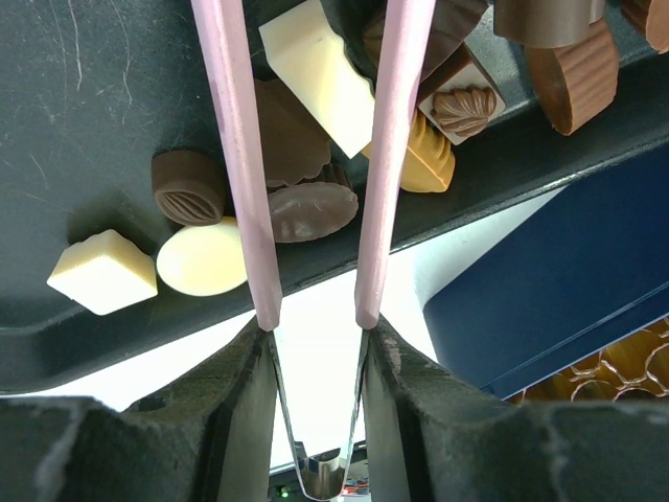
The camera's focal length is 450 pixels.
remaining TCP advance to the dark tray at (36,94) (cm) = 2.7
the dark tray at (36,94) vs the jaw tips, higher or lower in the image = higher
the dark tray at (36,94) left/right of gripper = left
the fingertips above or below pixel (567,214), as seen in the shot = below
